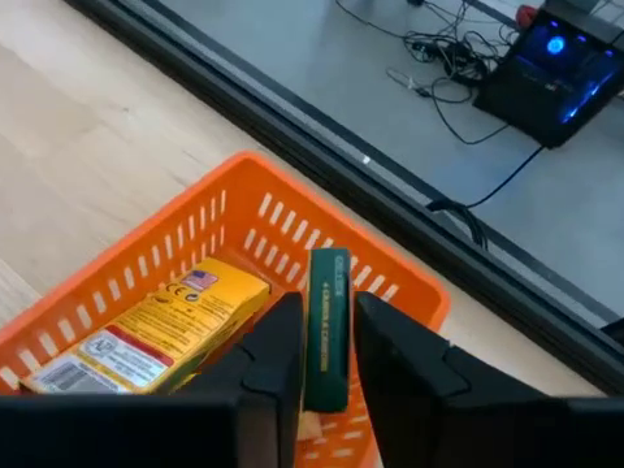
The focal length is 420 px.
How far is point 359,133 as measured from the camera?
5.662 ft

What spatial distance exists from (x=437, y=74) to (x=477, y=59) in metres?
0.26

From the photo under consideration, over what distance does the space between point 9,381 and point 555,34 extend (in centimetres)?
224.2

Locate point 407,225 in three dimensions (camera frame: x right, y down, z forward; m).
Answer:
(0.056, -0.005, 0.254)

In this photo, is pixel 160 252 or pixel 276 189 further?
pixel 276 189

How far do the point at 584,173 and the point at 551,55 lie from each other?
0.57m

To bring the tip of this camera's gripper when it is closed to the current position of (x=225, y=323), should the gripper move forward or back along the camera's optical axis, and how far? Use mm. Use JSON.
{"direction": "forward", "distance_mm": 58}

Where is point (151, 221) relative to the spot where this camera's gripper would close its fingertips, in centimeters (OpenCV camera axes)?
(-6.4, -2.4, 4.4)

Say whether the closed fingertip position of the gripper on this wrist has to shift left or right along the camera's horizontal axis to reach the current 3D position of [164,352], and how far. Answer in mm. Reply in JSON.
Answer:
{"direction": "left", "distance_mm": 57}

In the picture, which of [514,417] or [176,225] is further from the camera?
[176,225]

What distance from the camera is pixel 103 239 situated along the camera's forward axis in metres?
0.20

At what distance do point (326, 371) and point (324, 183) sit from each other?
7.45 inches

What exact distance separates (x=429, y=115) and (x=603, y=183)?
89.0 cm

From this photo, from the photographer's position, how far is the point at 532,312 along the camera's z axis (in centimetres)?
24.5

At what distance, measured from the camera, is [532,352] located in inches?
9.66

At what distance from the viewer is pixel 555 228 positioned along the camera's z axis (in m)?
1.73

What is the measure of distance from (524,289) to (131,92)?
27.5 centimetres

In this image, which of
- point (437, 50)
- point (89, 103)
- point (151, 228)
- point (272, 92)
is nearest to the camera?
point (151, 228)

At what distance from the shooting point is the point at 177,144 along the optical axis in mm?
256

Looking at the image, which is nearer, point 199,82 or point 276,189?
point 276,189

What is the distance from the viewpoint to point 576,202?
1885 millimetres

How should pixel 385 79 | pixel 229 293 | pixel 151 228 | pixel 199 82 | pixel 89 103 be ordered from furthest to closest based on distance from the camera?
pixel 385 79
pixel 199 82
pixel 89 103
pixel 229 293
pixel 151 228

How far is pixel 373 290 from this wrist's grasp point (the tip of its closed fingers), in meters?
0.09

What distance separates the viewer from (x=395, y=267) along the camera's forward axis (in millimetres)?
182

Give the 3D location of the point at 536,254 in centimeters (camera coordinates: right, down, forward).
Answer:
(82.8, 7.5, 160.3)

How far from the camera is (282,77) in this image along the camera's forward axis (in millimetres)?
1800

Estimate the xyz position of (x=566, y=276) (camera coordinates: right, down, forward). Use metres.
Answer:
(0.924, 0.154, 1.581)
